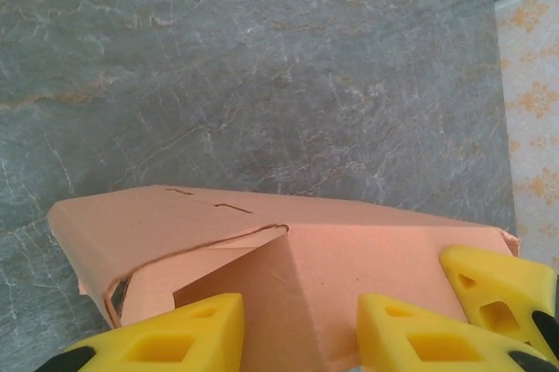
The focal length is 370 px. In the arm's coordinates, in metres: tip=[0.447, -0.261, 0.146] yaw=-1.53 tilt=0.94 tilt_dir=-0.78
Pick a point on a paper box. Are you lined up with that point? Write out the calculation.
Paper box: pixel (375, 248)
Where the gripper would land, going straight down: (299, 309)
Offset right in the image ≈ 0.033 m
Offset up in the image ≈ 0.014 m
Image right, in the arm's axes = (cos(yaw), sin(yaw)) = (cos(-1.53), sin(-1.53)) = (0.041, -0.999)
Image up, in the arm's axes = (-sin(yaw), cos(yaw)) = (0.999, 0.041)
Move = offset right * image right + offset up * image up = 0.033 * (0.041, -0.999) + 0.014 * (0.999, 0.041) = (0.015, -0.032) m
New position = tip + move = (0.447, -0.261) + (0.015, -0.032) = (0.462, -0.293) m
Distance to move = sqrt(0.015^2 + (-0.032)^2) = 0.035 m
Lined up (within 0.02 m)? 0.035 >= 0.02, so no
